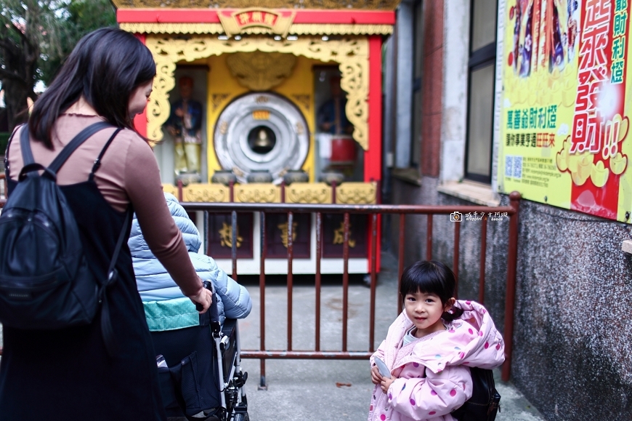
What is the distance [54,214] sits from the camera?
1.36 meters

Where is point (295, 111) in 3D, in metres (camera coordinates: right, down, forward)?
(-0.25, -1.21, 6.83)

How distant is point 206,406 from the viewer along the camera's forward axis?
90.4 inches

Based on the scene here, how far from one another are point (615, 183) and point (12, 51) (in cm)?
713

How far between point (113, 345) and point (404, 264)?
617 centimetres

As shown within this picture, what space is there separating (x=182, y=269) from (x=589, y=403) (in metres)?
2.13

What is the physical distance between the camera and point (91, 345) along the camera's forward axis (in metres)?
1.49

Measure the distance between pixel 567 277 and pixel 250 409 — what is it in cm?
195

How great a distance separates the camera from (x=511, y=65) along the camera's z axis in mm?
3699

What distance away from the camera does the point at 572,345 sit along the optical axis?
9.44 ft

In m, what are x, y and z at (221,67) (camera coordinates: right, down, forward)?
(-1.16, -1.76, 6.83)

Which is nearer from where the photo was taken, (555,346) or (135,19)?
(555,346)

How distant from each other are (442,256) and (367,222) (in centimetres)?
98

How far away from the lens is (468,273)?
188 inches

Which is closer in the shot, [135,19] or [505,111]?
[505,111]

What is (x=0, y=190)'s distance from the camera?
7.00 meters

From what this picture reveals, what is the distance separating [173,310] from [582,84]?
223 centimetres

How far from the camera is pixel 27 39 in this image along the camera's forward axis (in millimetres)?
7047

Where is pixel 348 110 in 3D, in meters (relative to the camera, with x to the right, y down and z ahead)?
(0.34, -1.07, 5.91)

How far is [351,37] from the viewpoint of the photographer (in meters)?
5.82

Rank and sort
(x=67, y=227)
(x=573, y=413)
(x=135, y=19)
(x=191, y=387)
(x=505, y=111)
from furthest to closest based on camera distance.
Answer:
1. (x=135, y=19)
2. (x=505, y=111)
3. (x=573, y=413)
4. (x=191, y=387)
5. (x=67, y=227)

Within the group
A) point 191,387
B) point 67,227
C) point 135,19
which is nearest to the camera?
point 67,227

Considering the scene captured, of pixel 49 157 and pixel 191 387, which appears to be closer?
pixel 49 157
